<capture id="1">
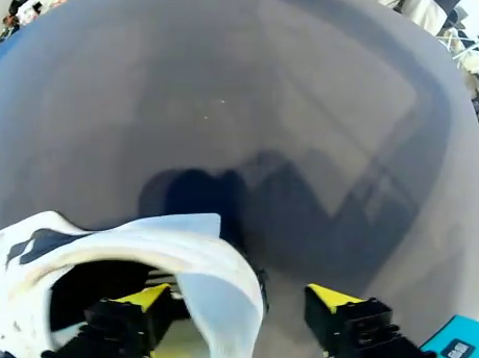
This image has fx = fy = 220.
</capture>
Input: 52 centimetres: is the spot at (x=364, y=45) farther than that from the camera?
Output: No
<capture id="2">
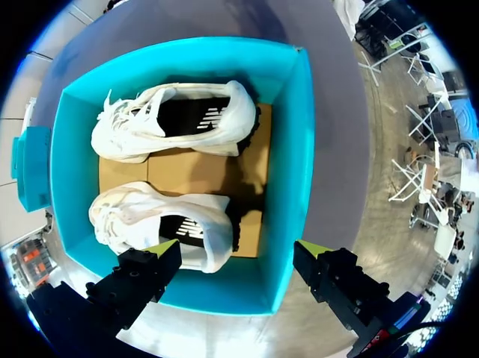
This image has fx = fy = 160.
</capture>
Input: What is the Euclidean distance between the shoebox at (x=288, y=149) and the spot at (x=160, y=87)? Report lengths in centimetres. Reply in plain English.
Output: The shoebox at (x=288, y=149) and the spot at (x=160, y=87) sit about 15.8 centimetres from each other.
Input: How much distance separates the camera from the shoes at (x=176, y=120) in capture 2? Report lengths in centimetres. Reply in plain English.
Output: The distance from the camera to the shoes at (x=176, y=120) in capture 2 is 20.1 centimetres.
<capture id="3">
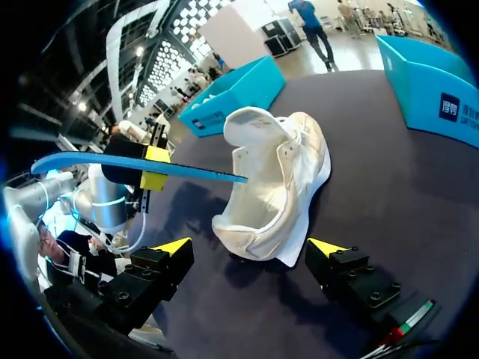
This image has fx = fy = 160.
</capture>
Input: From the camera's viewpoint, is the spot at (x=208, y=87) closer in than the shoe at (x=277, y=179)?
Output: No
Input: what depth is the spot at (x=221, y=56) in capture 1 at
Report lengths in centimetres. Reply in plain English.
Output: Seen from the camera, the spot at (x=221, y=56) in capture 1 lies at a depth of 19.4 centimetres.
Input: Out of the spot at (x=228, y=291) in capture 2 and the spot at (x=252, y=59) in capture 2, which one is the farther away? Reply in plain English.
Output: For the spot at (x=228, y=291) in capture 2 versus the spot at (x=252, y=59) in capture 2, the deeper object is the spot at (x=228, y=291) in capture 2.
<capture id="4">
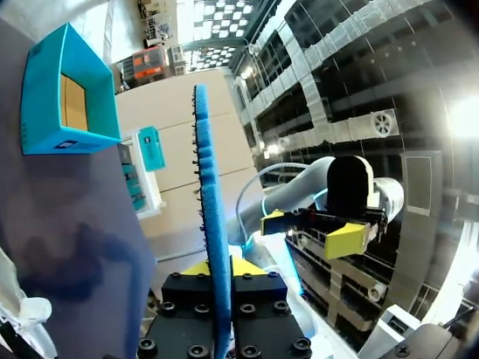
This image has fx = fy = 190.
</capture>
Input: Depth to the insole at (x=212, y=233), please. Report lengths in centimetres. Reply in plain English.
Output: In camera coordinates, the insole at (x=212, y=233) has a depth of 7.8 centimetres.
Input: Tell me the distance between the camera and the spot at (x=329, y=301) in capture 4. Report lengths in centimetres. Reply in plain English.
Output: The spot at (x=329, y=301) in capture 4 has a depth from the camera of 503.1 centimetres.
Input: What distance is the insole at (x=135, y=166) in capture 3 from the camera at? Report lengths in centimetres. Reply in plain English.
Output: The scene depth at the insole at (x=135, y=166) in capture 3 is 8.8 centimetres.
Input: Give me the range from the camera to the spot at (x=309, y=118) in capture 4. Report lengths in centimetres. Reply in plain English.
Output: The spot at (x=309, y=118) in capture 4 is at a depth of 514.2 centimetres.
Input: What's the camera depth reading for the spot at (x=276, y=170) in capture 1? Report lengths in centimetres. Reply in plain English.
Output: The depth of the spot at (x=276, y=170) in capture 1 is 18.4 centimetres.
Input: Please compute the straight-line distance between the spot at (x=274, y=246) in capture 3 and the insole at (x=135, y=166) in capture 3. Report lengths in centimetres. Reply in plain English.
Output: The distance from the spot at (x=274, y=246) in capture 3 to the insole at (x=135, y=166) in capture 3 is 15.5 centimetres.
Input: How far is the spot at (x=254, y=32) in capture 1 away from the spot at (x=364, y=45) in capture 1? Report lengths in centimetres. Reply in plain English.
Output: The distance separating the spot at (x=254, y=32) in capture 1 and the spot at (x=364, y=45) in capture 1 is roughly 16.2 centimetres.
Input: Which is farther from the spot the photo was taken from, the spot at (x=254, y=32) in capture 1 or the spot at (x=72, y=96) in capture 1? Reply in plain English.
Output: Of the pair the spot at (x=254, y=32) in capture 1 and the spot at (x=72, y=96) in capture 1, the one farther out is the spot at (x=254, y=32) in capture 1.
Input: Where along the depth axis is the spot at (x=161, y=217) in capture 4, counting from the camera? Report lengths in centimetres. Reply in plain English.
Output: The spot at (x=161, y=217) in capture 4 appears at a camera distance of 202.3 centimetres.
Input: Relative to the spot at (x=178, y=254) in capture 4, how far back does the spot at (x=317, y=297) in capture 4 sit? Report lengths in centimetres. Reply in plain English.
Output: From the viewpoint, the spot at (x=317, y=297) in capture 4 is farther than the spot at (x=178, y=254) in capture 4 by approximately 363.3 centimetres.
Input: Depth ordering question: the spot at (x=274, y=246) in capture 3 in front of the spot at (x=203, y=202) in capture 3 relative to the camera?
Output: Yes
